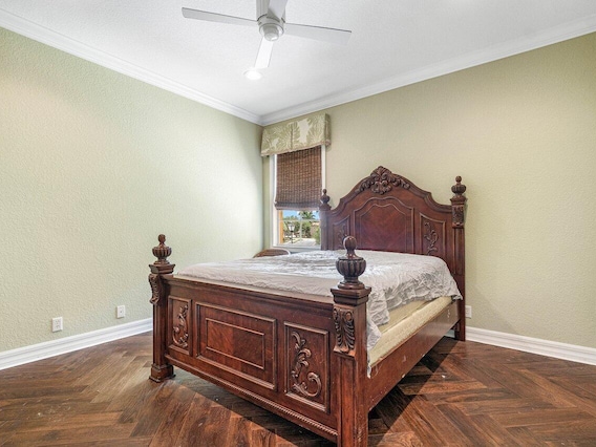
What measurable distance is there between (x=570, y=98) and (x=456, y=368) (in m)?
2.39

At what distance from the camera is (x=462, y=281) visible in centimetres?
298

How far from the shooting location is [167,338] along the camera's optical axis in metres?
2.34

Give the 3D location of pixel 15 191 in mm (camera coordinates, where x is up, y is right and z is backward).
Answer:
(256, -2264, -2626)

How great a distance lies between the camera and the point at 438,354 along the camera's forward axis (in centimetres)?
268

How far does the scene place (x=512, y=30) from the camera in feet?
8.70

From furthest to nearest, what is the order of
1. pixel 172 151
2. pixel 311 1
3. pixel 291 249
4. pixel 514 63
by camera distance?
pixel 291 249 → pixel 172 151 → pixel 514 63 → pixel 311 1

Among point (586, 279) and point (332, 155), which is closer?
point (586, 279)

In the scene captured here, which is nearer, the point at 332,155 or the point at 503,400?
the point at 503,400

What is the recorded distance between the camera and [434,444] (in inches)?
61.9

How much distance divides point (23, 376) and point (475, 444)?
301 centimetres

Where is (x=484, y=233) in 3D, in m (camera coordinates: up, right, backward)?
(-0.09, 1.76, -2.97)

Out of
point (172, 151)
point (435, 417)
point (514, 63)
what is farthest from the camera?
point (172, 151)

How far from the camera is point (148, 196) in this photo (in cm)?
351

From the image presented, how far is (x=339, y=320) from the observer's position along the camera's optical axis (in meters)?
1.41

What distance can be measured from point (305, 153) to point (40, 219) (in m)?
2.94

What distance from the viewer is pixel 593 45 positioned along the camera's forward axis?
8.21 ft

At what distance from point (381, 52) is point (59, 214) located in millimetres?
3273

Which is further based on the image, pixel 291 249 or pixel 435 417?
pixel 291 249

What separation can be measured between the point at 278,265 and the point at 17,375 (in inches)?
82.7

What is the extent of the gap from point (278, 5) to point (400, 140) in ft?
6.86

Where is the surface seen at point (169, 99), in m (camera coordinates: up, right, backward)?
(1.42, -1.47, -3.70)

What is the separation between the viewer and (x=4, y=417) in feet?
6.17
